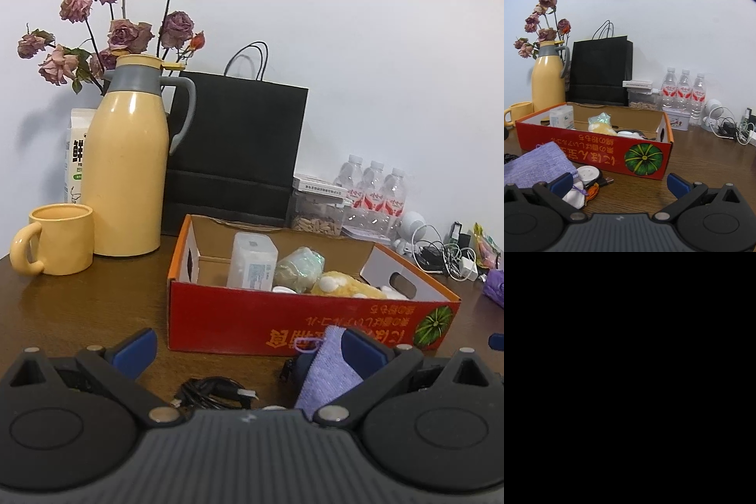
**Question:** distance from the small white sachet located at (574,195) to the purple cloth pouch located at (527,168)?
**Answer:** 7.5 cm

**Question:** Quick one: depth of the orange tassel located at (593,191)?
**Answer:** 17.9 cm

**Question:** Where along the depth axis is the small white sachet located at (574,195), counting from the camera?
**Answer:** 15.9 cm

**Question:** Depth ordering question: the white round disc located at (588,173) in front of the purple cloth pouch located at (527,168) relative to the camera?
**Answer:** No

